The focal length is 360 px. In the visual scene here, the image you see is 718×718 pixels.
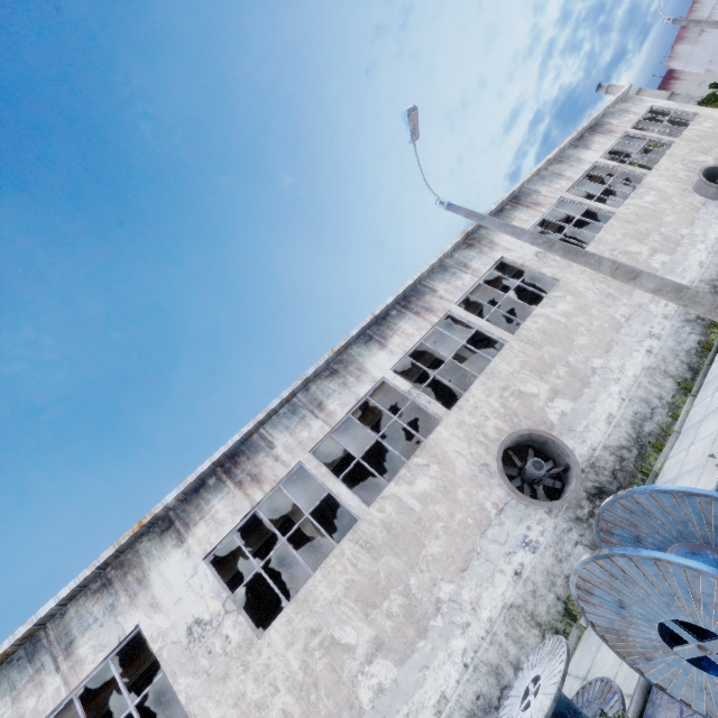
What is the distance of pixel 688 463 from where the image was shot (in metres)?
8.45

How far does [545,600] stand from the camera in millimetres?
8805

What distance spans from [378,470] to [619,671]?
21.8 meters

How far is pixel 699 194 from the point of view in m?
17.2

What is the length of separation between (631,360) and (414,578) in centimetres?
1022

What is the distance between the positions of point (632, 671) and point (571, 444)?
6.12 metres

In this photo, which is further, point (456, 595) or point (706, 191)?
point (706, 191)

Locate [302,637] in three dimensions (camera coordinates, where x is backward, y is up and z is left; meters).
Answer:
(-8.84, -6.86, 1.39)

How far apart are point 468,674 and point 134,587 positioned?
349 inches

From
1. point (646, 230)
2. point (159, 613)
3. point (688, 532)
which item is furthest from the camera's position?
point (646, 230)

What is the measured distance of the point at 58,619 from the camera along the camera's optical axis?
376 inches

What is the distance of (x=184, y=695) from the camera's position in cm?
843

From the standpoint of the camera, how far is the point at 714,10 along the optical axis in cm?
5022

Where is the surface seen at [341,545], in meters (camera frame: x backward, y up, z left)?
(-9.93, -5.17, 0.48)

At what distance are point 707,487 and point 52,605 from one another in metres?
15.6

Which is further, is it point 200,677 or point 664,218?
point 664,218

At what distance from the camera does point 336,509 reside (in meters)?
24.4

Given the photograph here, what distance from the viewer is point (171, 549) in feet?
33.8

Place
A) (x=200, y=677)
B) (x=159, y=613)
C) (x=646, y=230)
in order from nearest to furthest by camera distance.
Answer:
(x=200, y=677), (x=159, y=613), (x=646, y=230)

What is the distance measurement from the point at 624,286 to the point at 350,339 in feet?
36.5

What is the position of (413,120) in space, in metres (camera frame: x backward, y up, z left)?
(-10.05, 6.67, -1.52)

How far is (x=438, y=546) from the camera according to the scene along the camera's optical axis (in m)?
9.70

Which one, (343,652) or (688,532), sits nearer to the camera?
(688,532)
